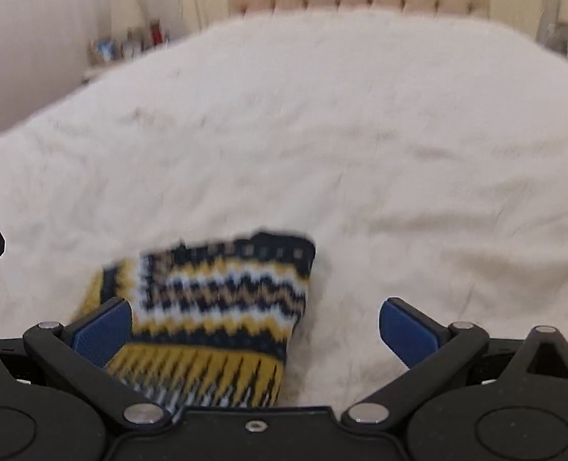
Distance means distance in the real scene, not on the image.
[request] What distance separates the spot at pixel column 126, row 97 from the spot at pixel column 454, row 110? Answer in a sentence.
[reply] The segment joining the spot at pixel column 126, row 97 and the spot at pixel column 454, row 110 has a length of 794 millimeters.
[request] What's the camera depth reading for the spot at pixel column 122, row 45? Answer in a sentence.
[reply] The distance between the lens and the spot at pixel column 122, row 45 is 1830 millimeters.
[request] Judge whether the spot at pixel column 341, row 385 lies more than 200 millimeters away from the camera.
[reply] yes
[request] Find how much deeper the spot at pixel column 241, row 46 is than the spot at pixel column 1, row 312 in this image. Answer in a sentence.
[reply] The difference in camera distance, the spot at pixel column 241, row 46 minus the spot at pixel column 1, row 312, is 817 millimeters.
